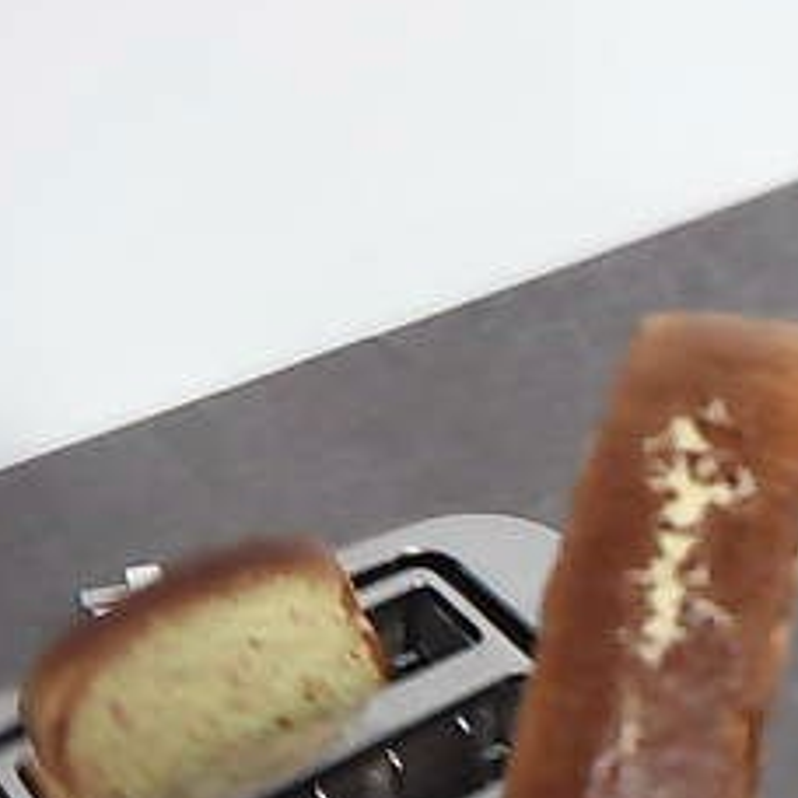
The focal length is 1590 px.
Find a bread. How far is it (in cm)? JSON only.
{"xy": [229, 670], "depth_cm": 45.8}
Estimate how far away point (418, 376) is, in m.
0.946
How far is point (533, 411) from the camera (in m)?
0.920
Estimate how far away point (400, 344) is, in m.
0.969
